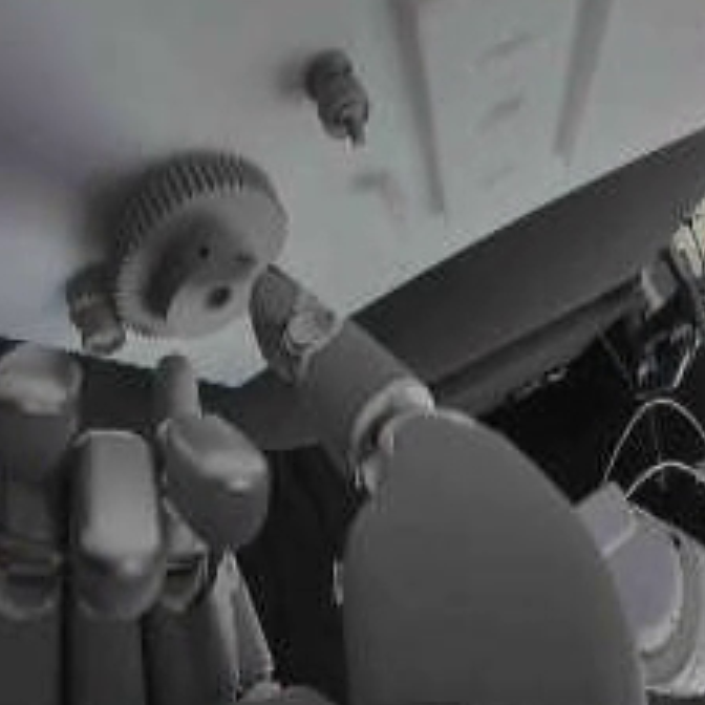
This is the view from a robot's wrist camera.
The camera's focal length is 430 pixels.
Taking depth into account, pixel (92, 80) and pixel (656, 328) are one thousand three hundred sixty-three millimetres apart.
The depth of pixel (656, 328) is one thousand seventy-seven millimetres.
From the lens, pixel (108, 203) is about one hundred eleven millimetres away.
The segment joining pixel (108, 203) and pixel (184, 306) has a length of thirty-six millimetres.
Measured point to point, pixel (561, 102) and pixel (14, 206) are one hundred ninety-two millimetres apart.
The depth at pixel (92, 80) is seventy-nine millimetres.
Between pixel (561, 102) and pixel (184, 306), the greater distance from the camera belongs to pixel (561, 102).
